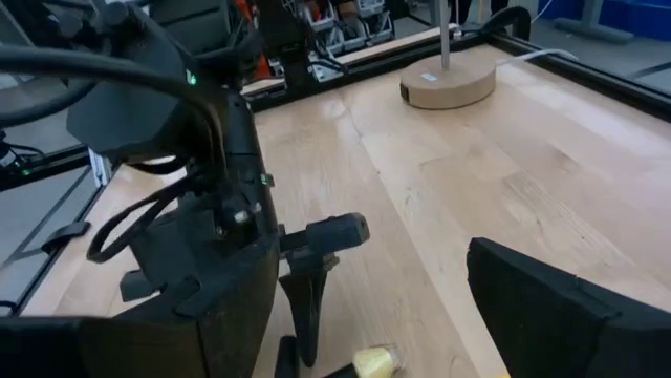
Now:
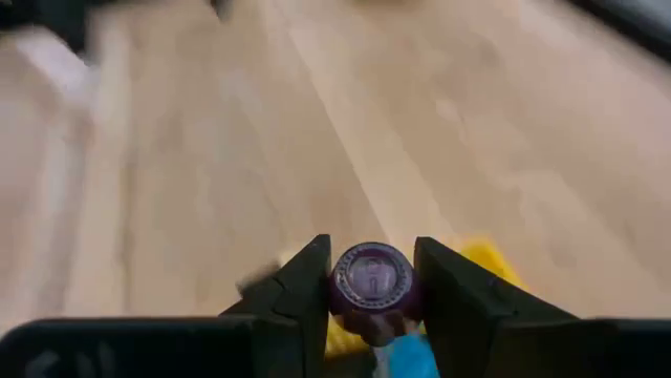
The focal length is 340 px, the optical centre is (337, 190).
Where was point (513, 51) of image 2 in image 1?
[585, 155]
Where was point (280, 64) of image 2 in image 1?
[355, 171]
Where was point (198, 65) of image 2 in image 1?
[284, 173]
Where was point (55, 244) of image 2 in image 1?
hidden
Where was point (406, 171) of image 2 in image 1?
hidden
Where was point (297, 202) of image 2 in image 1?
[371, 302]
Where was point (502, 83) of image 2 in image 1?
[577, 186]
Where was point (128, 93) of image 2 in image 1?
hidden
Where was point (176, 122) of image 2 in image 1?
hidden
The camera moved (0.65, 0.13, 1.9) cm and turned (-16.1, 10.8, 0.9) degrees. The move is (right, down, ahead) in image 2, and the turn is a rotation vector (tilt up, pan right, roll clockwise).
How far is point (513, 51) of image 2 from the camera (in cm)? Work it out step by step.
In image 1: (585, 155)
Lens distortion: small
Corrected for the turn = (585, 155) rotated by (16.1, -10.8, -0.9) degrees = (509, 59)
Parallax in y = 59 - 51 = 8 px, too small to triangulate
Depth by eye ~ 34.0 cm
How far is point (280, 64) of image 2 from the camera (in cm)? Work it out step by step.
In image 1: (355, 171)
Lens distortion: small
Corrected for the turn = (355, 171) rotated by (16.1, -10.8, -0.9) degrees = (288, 70)
Parallax in x = 288 - 280 = 8 px, too small to triangulate
Depth by eye ~ 37.4 cm
